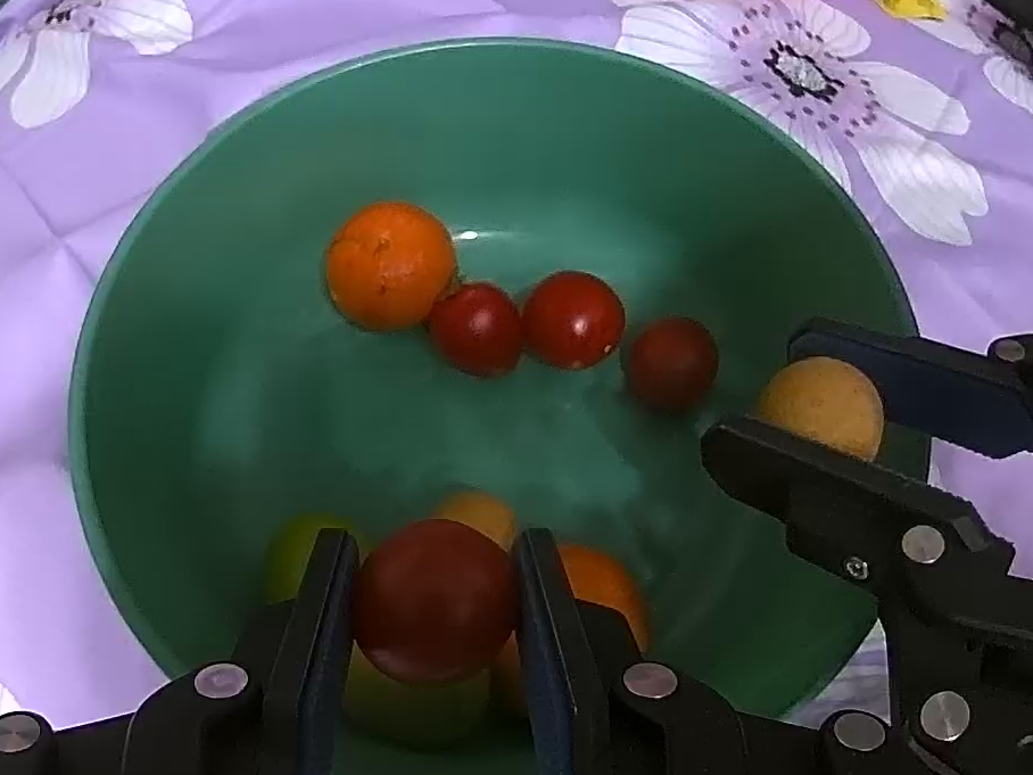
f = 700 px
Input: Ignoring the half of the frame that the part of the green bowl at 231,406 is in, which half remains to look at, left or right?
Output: right
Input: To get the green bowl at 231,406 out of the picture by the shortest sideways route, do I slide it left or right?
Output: left
